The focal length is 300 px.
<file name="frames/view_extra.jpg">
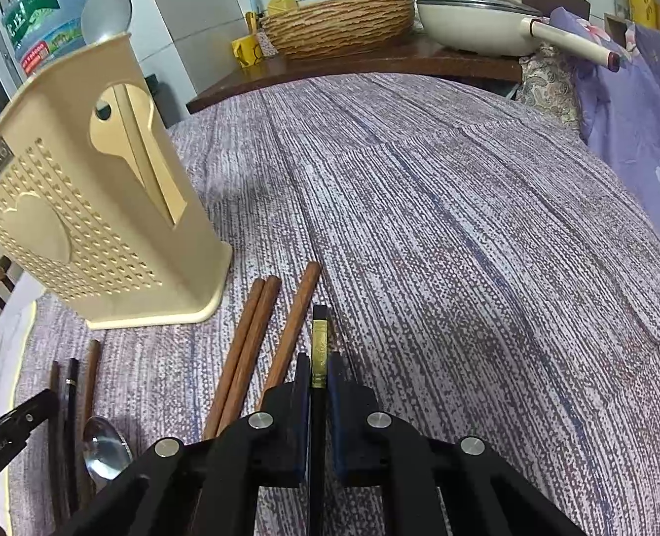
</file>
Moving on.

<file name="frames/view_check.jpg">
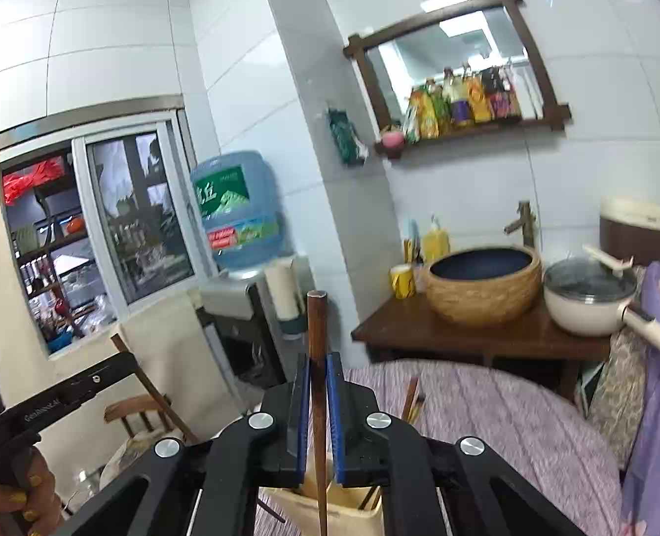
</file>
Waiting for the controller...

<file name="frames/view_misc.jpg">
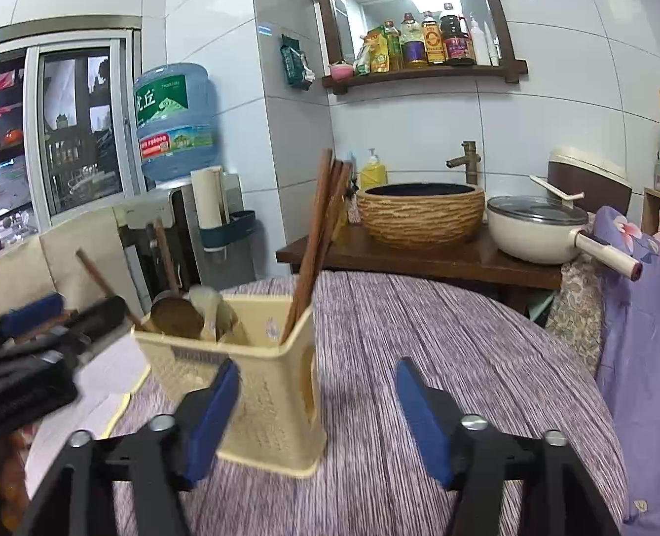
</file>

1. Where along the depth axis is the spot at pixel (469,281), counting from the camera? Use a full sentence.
The camera is separated from the spot at pixel (469,281) by 26.4 inches.
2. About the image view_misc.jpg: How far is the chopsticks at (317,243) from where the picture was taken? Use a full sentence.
Judging by eye, the chopsticks at (317,243) are 8.3 inches from the camera.
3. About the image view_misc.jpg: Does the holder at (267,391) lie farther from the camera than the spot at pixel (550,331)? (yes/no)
no
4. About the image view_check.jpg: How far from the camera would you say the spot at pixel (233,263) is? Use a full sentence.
The distance from the camera to the spot at pixel (233,263) comes out to 38.6 inches.
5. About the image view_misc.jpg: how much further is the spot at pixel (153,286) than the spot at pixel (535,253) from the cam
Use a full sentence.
The range offset of the spot at pixel (153,286) beyond the spot at pixel (535,253) is 15.6 inches.
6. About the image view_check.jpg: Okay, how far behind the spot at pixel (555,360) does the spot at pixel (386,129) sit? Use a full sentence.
Taking the spot at pixel (555,360) as the reference, the spot at pixel (386,129) is farther away by 18.8 inches.
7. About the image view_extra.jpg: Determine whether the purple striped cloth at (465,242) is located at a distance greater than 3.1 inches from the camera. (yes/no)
yes
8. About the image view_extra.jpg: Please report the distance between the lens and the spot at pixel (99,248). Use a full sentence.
The spot at pixel (99,248) has a depth from the camera of 4.5 inches.
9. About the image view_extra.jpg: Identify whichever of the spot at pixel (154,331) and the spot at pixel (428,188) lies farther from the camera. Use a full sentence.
Comparing how far the spot at pixel (154,331) and the spot at pixel (428,188) are from the camera, the farther is the spot at pixel (428,188).
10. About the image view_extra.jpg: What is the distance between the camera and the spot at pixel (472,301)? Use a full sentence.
The camera sees the spot at pixel (472,301) at a depth of 5.4 inches.
